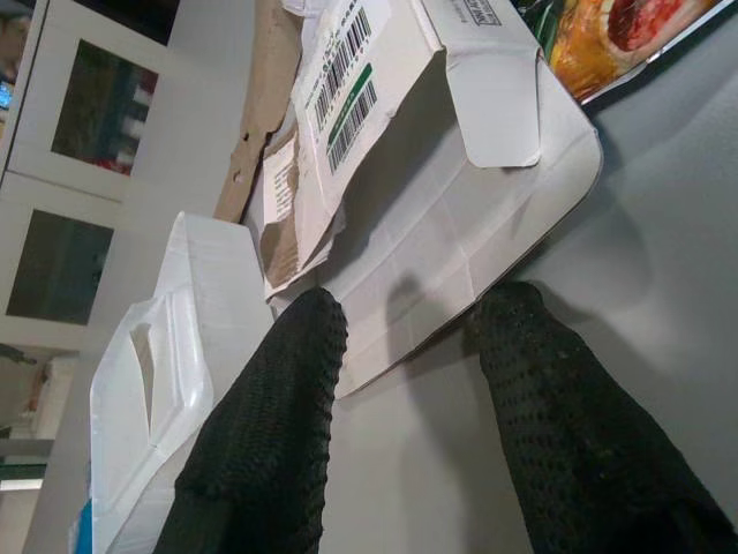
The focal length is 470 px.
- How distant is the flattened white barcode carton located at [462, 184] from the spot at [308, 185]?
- 2.1 in
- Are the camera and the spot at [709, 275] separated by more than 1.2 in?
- yes
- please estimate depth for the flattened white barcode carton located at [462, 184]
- 4.6 in
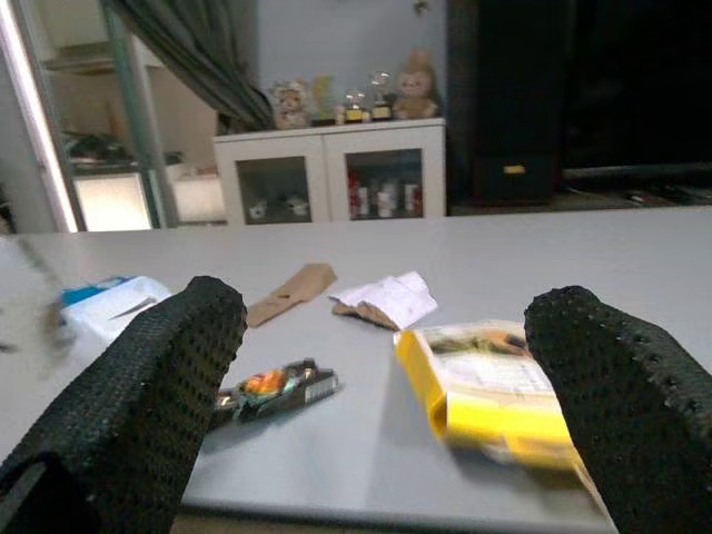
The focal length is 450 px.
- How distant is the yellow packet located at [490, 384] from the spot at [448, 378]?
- 1.0 in
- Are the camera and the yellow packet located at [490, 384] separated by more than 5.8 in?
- yes
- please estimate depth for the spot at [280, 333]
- 18.8 in
